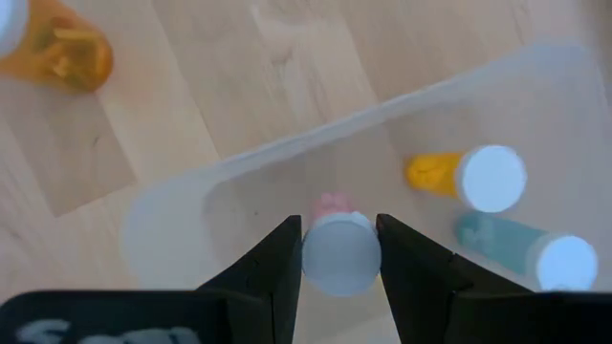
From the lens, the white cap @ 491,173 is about 11.8 centimeters away.
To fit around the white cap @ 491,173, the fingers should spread 2.7 centimeters.
